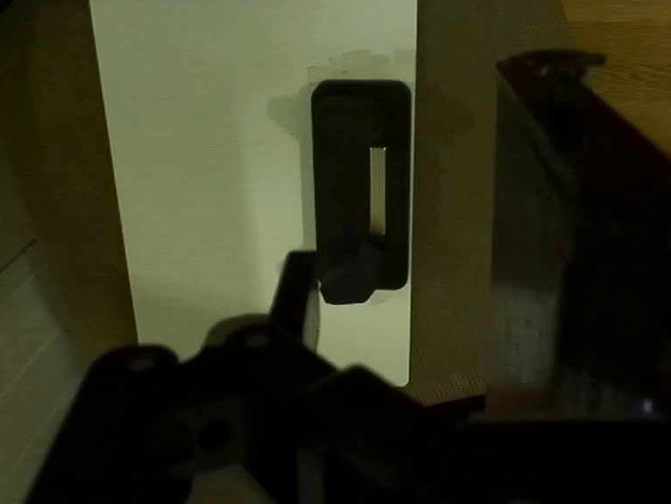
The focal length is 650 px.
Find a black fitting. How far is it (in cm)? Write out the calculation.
Pixel: (344, 125)
Edges: (361, 79), (361, 303)
Size in pixels = 303 - 79 = 224 px
Real size ≈ 13.4 cm
Depth = focal length × real size / size in pixels = 650 × 13.4 / 224 = 38.9 cm
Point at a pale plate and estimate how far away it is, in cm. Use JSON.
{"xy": [204, 90], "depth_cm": 39.8}
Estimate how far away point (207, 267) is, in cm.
44.3
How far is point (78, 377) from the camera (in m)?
0.796
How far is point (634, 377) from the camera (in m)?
0.116
